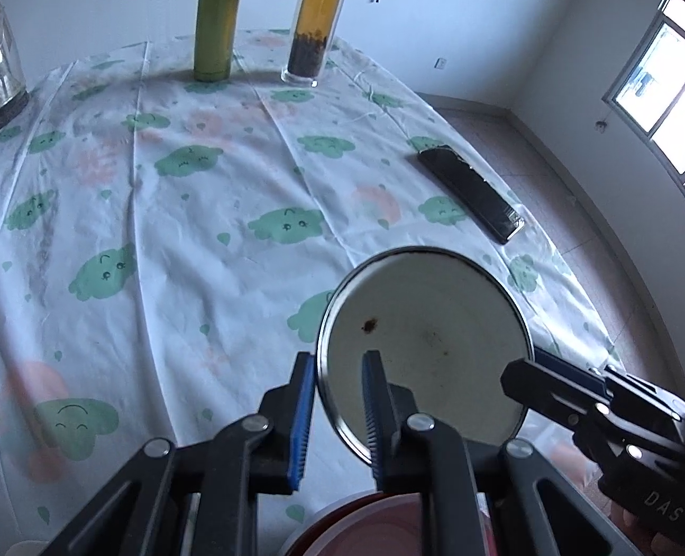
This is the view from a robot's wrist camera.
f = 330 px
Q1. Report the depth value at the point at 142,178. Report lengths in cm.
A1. about 26.3 cm

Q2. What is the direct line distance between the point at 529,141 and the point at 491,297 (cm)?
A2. about 338.9 cm

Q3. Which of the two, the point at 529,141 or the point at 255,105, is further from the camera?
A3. the point at 529,141

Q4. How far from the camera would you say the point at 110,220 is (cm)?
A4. about 23.1 cm

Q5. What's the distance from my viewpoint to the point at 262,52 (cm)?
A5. about 48.1 cm

